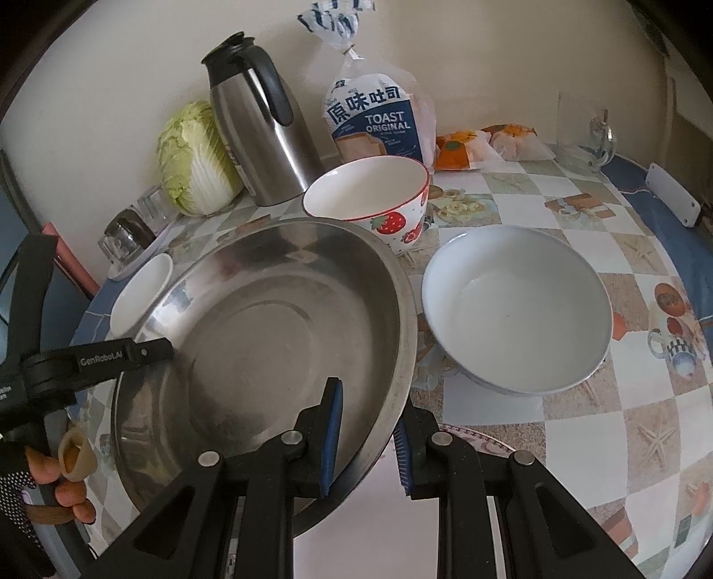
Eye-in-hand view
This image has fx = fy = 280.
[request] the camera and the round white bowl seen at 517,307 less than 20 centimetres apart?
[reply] Yep.
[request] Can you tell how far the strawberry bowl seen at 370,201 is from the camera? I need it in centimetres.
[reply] 25.6 centimetres.
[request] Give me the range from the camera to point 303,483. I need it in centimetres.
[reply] 6.4 centimetres.
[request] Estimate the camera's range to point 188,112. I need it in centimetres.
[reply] 27.7 centimetres.
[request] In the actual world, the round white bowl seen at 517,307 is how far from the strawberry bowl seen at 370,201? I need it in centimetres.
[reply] 17.3 centimetres.
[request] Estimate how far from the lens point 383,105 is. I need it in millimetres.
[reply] 251 millimetres.
